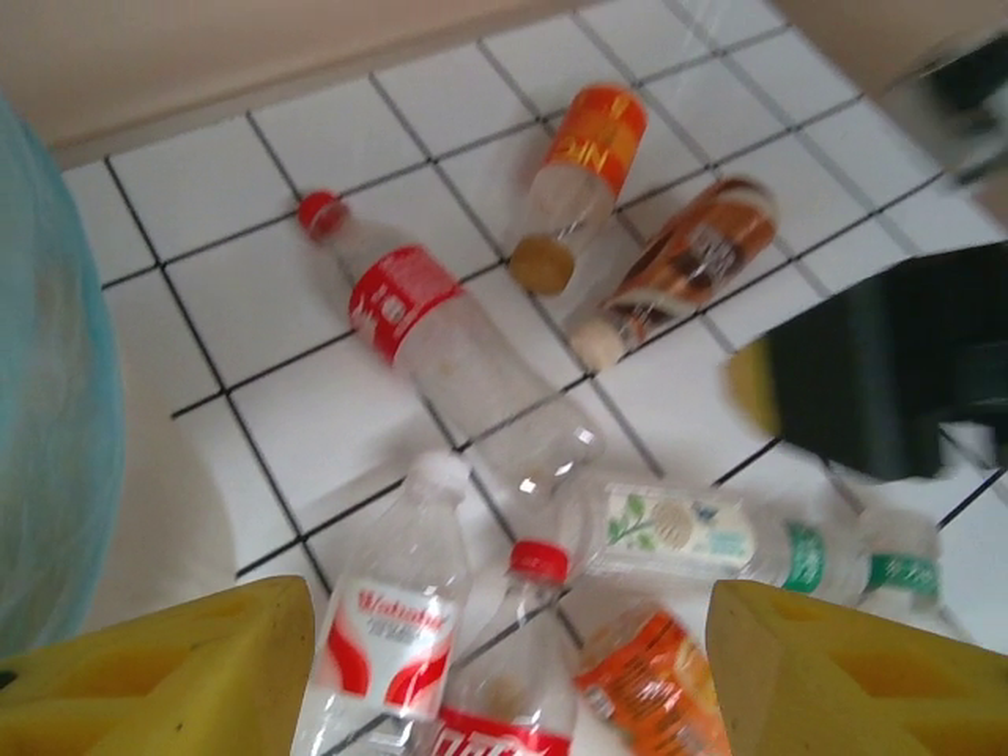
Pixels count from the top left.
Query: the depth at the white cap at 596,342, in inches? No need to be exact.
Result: 15 inches
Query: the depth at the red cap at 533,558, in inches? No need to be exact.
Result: 12 inches
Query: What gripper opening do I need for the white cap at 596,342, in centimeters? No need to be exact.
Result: 3 centimeters
